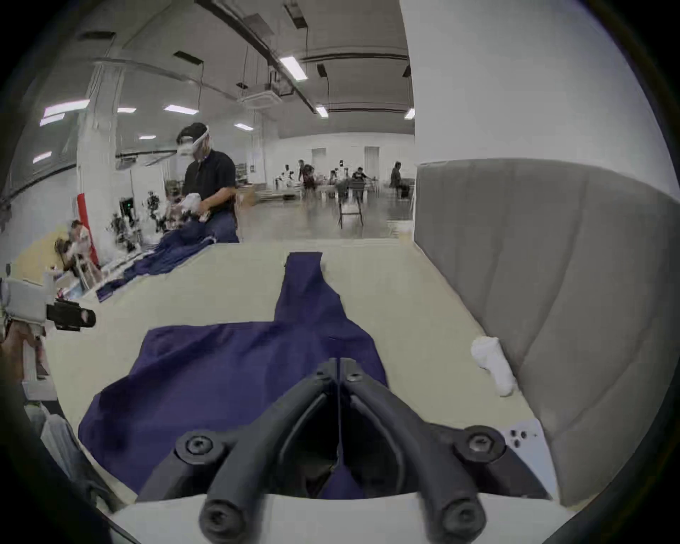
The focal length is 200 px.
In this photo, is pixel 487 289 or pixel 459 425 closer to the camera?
pixel 459 425

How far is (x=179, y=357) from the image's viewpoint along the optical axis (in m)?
0.312

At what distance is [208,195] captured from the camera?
1.147m

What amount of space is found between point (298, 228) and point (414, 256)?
2.856 m

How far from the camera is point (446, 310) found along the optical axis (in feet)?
1.523

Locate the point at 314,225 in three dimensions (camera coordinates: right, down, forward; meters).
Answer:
(-0.455, -0.832, 3.476)

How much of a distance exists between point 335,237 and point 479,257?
7.937 feet

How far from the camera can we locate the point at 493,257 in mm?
353

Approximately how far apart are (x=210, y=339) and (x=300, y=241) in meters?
0.706

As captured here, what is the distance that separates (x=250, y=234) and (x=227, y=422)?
11.172ft

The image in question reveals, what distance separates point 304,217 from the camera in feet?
13.739

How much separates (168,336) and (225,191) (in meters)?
1.134

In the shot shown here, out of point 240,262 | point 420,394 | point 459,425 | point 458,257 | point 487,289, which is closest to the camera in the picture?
point 459,425

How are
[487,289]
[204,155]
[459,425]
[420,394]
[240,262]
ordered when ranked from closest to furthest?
[459,425] → [420,394] → [487,289] → [240,262] → [204,155]

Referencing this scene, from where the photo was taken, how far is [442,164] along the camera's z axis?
0.564 metres

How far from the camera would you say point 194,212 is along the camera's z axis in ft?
3.252

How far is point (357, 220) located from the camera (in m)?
3.124

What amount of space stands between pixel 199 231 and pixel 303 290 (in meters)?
1.177

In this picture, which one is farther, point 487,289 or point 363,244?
point 363,244

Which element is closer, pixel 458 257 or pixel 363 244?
pixel 458 257

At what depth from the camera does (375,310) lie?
1.577 ft

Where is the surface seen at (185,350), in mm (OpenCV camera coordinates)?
(-330, 167, 328)

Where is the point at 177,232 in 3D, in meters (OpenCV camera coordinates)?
(-1.182, -0.292, 1.142)
